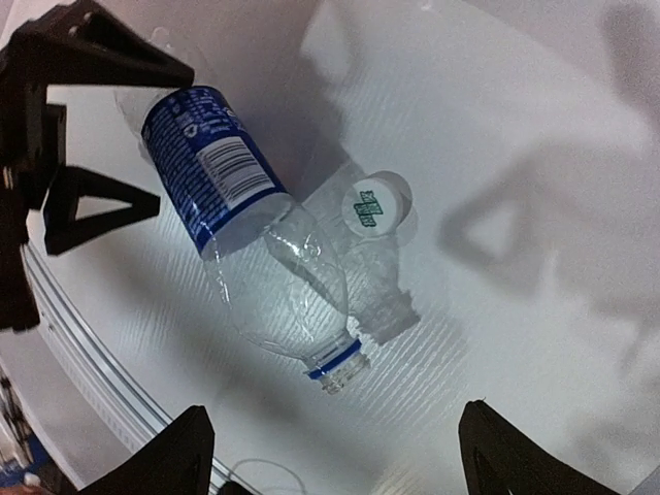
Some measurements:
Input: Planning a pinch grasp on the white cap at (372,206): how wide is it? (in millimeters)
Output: 33 mm.
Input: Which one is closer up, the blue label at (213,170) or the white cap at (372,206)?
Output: The blue label.
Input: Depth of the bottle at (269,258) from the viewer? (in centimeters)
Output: 14.5 cm.
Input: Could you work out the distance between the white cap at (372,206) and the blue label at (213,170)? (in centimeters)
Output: 8.1 cm.
